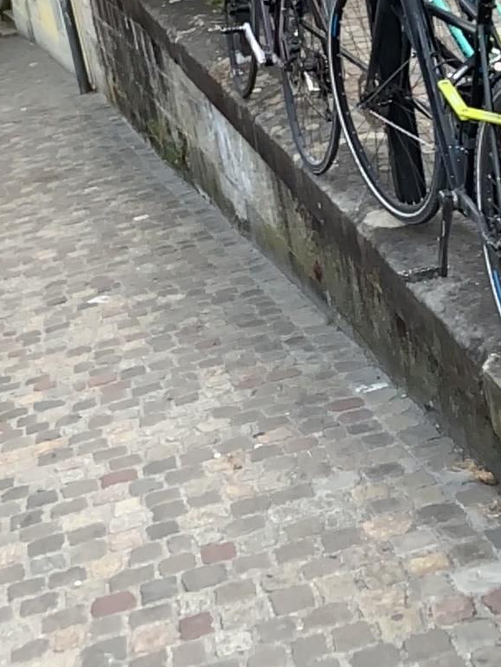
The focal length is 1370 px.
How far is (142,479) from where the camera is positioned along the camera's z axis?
3.73 metres

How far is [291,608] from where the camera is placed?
290 centimetres

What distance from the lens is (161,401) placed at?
4265mm

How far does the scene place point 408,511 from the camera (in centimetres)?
321

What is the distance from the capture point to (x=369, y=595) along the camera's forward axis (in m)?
2.88

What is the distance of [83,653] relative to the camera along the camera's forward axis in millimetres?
2918

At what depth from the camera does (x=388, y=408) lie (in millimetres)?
3857
